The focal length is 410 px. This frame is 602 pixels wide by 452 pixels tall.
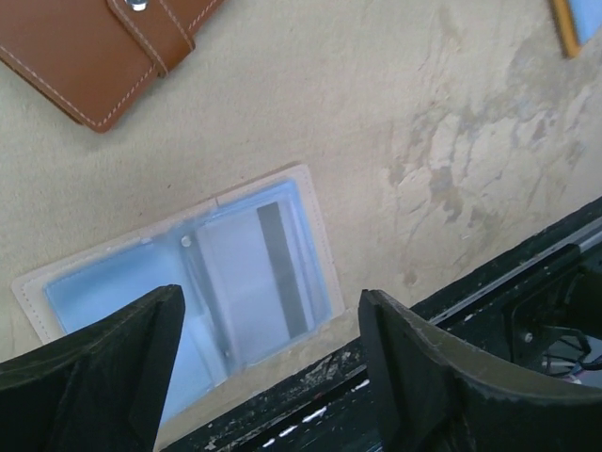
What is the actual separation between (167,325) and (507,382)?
0.097 m

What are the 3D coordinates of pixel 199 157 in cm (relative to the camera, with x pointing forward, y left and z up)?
(20.9, 5.3, 3.5)

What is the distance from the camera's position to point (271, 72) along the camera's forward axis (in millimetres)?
221

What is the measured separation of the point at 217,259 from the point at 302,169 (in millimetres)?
71

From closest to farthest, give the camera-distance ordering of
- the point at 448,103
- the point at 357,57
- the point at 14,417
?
the point at 14,417 → the point at 357,57 → the point at 448,103

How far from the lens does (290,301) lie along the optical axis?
9.61 inches

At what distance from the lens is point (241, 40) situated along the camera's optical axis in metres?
0.209

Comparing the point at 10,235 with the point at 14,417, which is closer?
the point at 14,417

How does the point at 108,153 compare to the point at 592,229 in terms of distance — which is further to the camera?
the point at 592,229

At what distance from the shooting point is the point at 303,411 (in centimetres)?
27.7

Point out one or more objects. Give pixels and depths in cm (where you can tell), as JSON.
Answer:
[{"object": "striped card", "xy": [263, 277], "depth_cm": 23.2}, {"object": "open holder", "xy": [189, 277]}]

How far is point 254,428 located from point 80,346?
0.205 m

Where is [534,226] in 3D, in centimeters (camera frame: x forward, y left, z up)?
(38.2, -21.9, 0.0)

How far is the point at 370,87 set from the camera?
0.257 metres

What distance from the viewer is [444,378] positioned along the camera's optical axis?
7.1cm

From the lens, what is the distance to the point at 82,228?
0.612 feet

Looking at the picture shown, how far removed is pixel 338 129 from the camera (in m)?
0.250

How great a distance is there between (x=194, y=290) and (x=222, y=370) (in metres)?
0.053
